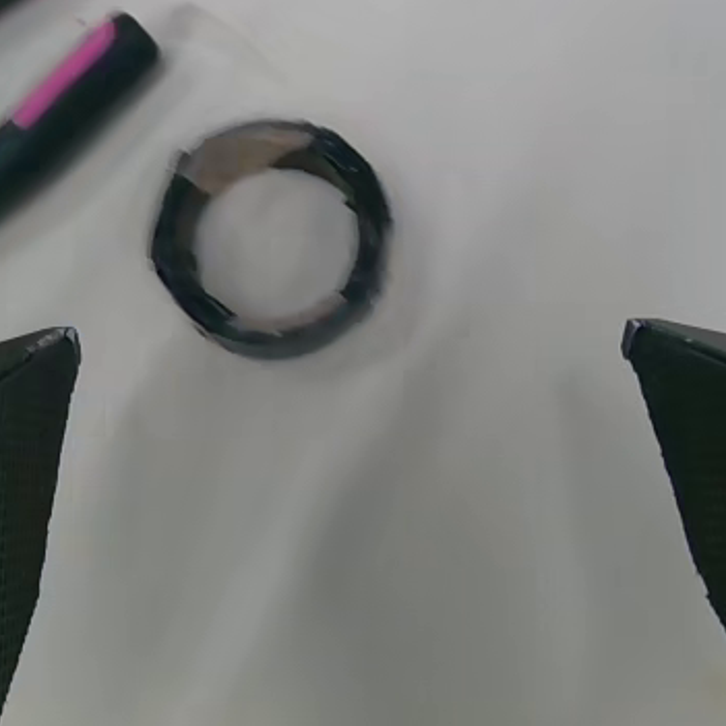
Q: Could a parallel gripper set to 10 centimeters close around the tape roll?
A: yep
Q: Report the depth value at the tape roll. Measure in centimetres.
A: approximately 14.4 centimeters
